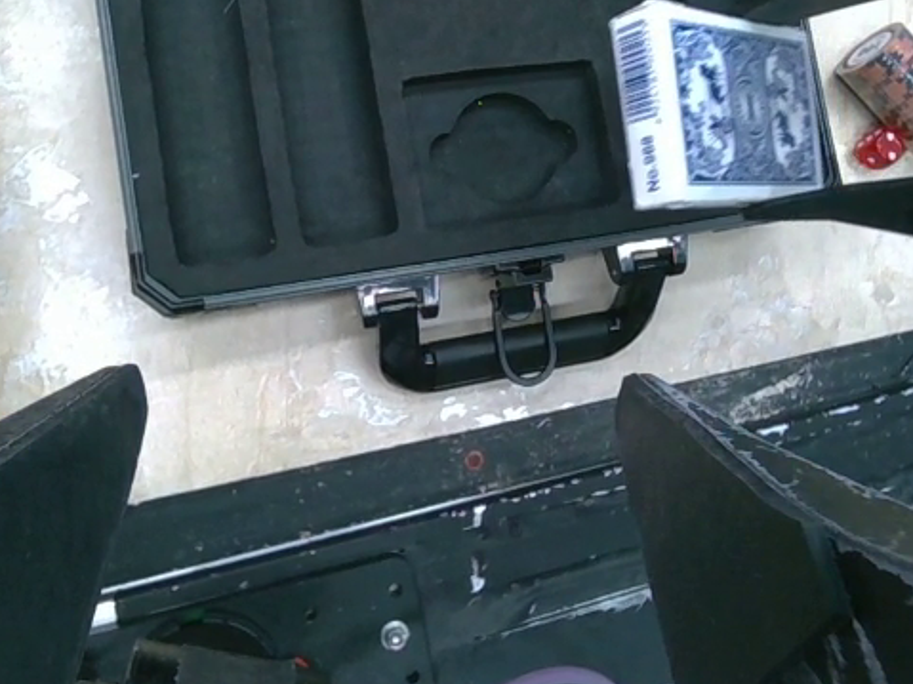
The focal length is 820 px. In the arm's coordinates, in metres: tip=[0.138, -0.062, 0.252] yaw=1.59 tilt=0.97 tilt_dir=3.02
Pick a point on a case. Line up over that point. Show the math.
Case: pixel (372, 147)
Spot straight below the gripper: (294, 358)
Offset right in the picture ≈ 0.030 m
Offset up in the picture ≈ 0.095 m
Picture right, in the arm's axes = (cos(yaw), sin(yaw)) = (cos(1.59), sin(1.59)) = (-0.019, 1.000)
Picture up, in the arm's axes = (-sin(yaw), cos(yaw)) = (-1.000, -0.019)
Move = offset right * picture right + offset up * picture up = 0.030 * (-0.019, 1.000) + 0.095 * (-1.000, -0.019) = (-0.096, 0.028) m
New position = tip + move = (0.138, -0.062) + (-0.096, 0.028) = (0.042, -0.034) m
Length of the move = sqrt((-0.096)^2 + 0.028^2) = 0.100 m
Lined up already (within 0.02 m)? 0.100 >= 0.02, so no
